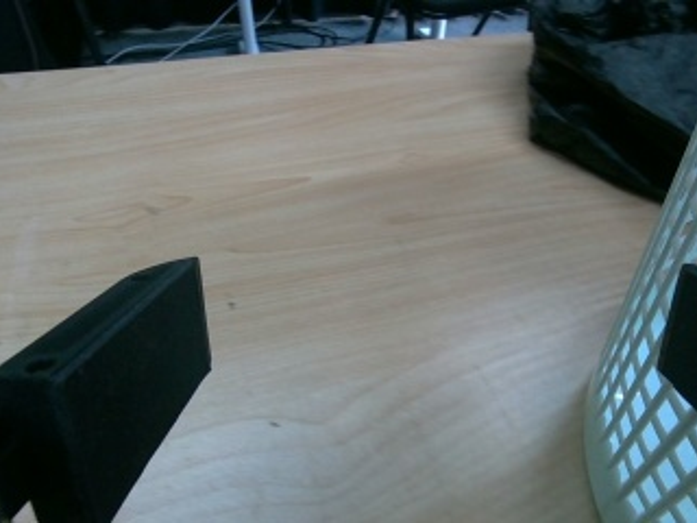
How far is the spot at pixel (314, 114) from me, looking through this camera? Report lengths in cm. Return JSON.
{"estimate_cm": 36}
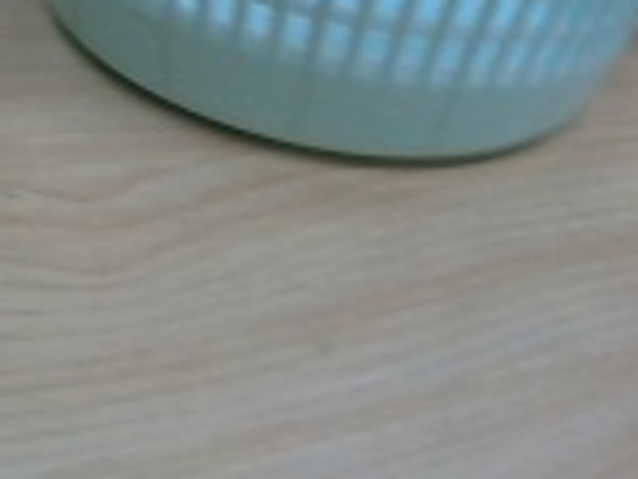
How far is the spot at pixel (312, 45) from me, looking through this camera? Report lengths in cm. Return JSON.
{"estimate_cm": 23}
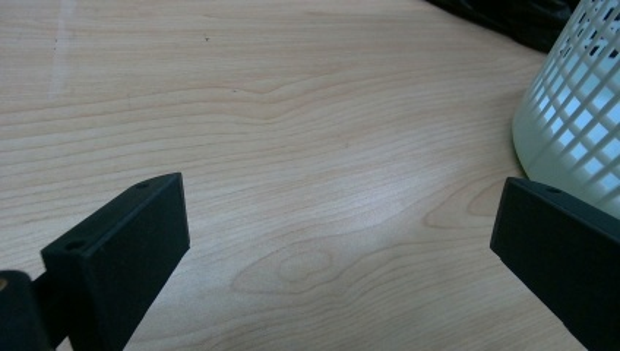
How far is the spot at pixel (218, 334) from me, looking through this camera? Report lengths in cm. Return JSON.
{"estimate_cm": 12}
